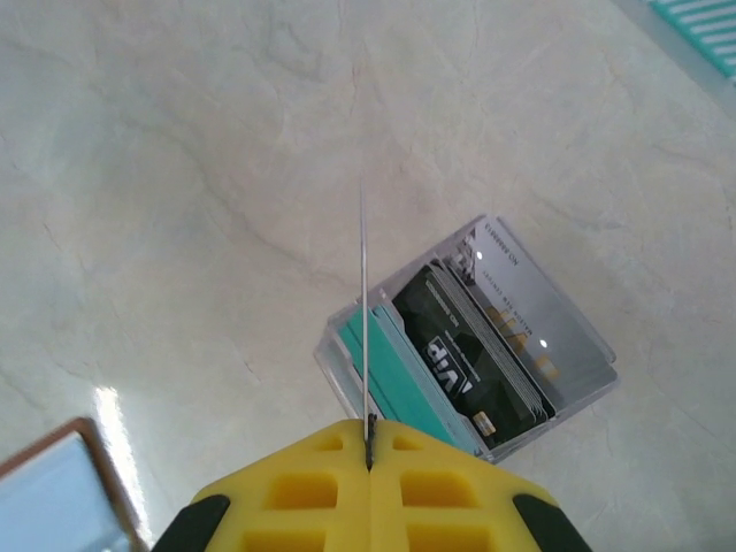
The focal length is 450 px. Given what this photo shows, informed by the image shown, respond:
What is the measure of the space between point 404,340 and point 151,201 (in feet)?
0.735

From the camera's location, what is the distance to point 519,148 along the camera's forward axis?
1.042 feet

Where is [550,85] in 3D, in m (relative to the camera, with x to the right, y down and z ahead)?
(0.139, -0.143, 0.333)

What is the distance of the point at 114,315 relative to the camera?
0.998 feet

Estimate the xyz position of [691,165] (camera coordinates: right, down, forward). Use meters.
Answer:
(0.221, -0.076, 0.300)

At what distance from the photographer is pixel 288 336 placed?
0.942ft

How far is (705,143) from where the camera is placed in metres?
0.305

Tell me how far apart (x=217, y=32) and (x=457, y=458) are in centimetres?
41.9

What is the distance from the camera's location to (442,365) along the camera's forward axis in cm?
23.2

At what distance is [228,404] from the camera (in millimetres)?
276

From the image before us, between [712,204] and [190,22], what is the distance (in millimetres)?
430

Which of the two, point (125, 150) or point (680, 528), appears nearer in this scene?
point (680, 528)

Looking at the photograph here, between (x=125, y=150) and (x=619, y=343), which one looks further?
(x=125, y=150)

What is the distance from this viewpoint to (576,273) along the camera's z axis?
0.928 feet

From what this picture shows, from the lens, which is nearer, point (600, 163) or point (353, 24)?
point (600, 163)

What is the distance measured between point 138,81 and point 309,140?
0.166 metres

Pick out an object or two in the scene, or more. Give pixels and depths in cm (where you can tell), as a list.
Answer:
- clear box (336, 354)
- thin credit card (451, 345): 22.5 cm

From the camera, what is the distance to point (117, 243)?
1.061 feet
